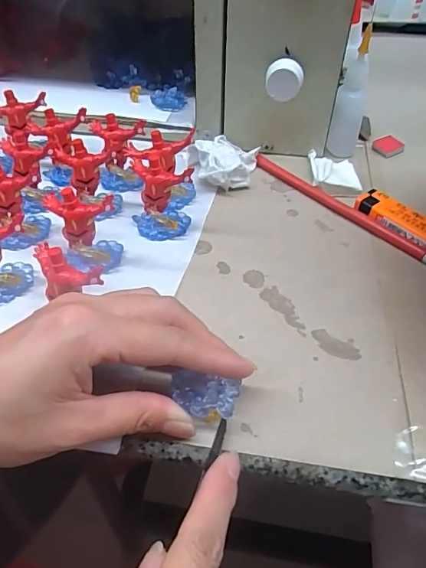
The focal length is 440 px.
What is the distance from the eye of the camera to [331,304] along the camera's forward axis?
0.25 meters

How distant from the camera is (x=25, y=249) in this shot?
28.0cm

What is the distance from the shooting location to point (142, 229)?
290 millimetres

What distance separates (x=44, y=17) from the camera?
46.4 centimetres

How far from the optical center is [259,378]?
8.47 inches

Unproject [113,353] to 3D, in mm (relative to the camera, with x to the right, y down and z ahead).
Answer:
(-37, 26, 164)

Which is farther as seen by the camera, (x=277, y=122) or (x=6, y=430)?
(x=277, y=122)

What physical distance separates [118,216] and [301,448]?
196 mm

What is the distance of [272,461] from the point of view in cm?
18.9

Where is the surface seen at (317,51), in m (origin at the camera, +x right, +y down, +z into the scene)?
(0.072, -0.160, 0.300)

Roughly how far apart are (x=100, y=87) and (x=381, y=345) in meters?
0.34

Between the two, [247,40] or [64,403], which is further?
[247,40]

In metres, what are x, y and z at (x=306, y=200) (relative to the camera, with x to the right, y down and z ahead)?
(0.068, -0.060, 0.317)

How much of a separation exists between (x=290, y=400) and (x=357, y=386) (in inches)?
1.37

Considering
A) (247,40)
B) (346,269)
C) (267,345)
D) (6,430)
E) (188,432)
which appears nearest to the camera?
(6,430)

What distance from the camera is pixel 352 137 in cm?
34.9

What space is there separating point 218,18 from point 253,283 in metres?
0.19

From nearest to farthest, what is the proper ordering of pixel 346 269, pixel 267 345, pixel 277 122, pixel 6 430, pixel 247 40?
pixel 6 430 → pixel 267 345 → pixel 346 269 → pixel 247 40 → pixel 277 122

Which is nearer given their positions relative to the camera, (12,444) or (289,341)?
(12,444)

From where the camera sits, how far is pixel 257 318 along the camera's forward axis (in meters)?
0.24

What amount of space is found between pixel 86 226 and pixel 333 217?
0.17 m

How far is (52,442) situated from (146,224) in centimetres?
16.2

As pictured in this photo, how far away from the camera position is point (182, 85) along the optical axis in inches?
15.22
